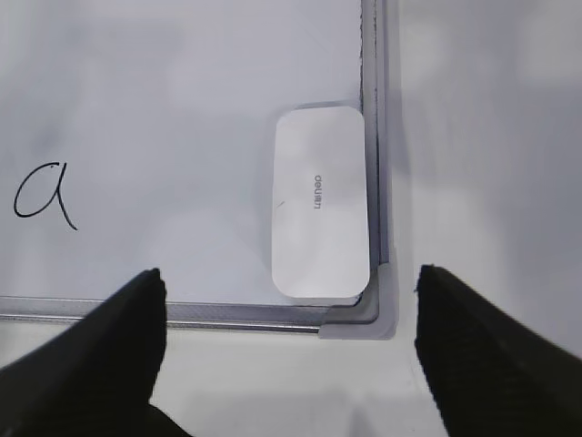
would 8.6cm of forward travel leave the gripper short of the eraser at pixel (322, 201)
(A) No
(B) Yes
B
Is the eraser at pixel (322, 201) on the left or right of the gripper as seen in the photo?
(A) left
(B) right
B
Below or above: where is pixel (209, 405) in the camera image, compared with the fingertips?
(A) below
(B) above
A
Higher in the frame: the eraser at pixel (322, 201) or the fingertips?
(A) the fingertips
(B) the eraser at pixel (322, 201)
B
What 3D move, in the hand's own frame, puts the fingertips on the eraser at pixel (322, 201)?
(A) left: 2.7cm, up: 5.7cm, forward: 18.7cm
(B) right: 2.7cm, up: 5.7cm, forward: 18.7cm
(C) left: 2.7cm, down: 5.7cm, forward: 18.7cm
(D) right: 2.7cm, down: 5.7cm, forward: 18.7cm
D
